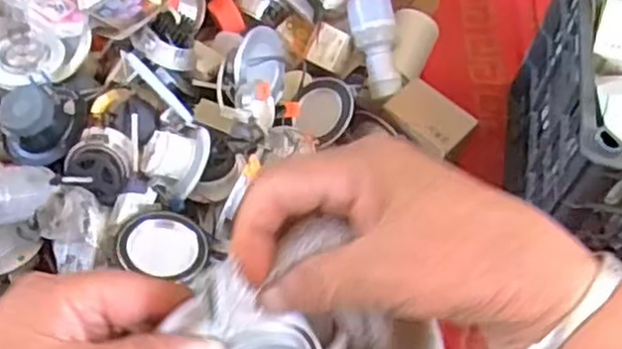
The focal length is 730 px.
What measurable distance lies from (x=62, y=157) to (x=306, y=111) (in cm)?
29.6

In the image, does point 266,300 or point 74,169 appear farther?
point 74,169

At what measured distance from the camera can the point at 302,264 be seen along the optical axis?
0.278 meters

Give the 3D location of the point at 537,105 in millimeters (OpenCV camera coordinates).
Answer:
(301, -92, 970)

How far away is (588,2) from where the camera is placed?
2.663 feet

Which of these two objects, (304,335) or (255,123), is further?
(255,123)

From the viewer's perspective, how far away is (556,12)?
94.3cm

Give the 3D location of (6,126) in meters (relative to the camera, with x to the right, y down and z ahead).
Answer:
(-0.321, -0.051, 0.765)

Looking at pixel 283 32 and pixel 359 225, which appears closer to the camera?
pixel 359 225

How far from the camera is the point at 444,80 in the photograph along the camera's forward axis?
1.075m

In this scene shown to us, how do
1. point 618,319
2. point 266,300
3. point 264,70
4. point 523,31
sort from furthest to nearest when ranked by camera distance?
point 523,31
point 264,70
point 266,300
point 618,319

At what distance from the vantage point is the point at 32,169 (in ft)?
2.454

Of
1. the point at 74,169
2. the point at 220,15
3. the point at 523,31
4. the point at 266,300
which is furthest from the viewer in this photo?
the point at 523,31

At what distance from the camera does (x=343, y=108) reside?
88.7 cm

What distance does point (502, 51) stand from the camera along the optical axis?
1.156m

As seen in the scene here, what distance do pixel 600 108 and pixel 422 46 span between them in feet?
1.151

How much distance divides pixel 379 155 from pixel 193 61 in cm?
65.0

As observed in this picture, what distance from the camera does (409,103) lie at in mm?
917

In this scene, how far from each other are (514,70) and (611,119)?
430 mm

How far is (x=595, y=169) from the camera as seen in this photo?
27.37 inches

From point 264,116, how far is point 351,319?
1.856 feet

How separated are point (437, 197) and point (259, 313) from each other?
0.085 meters

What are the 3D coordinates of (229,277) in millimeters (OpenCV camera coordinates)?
(-31, 39, 278)
